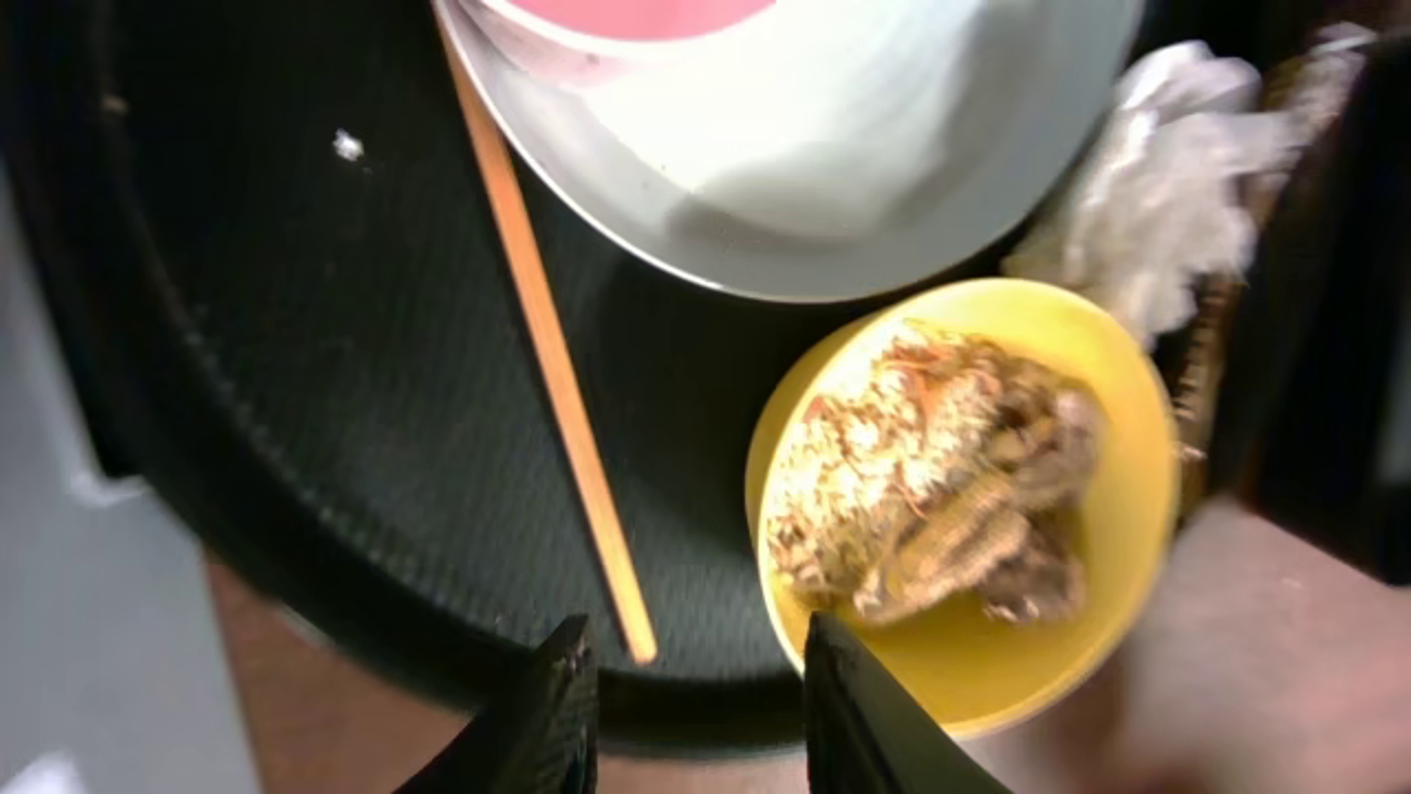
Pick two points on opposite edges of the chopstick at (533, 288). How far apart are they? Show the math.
Real span ≈ 16.5 cm
Edge pixels: (469, 78), (647, 662)
Apparent span = √((647 − 469)² + (662 − 78)²) = 611 px
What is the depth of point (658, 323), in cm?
19.8
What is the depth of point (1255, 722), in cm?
29.7
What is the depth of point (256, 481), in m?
0.173
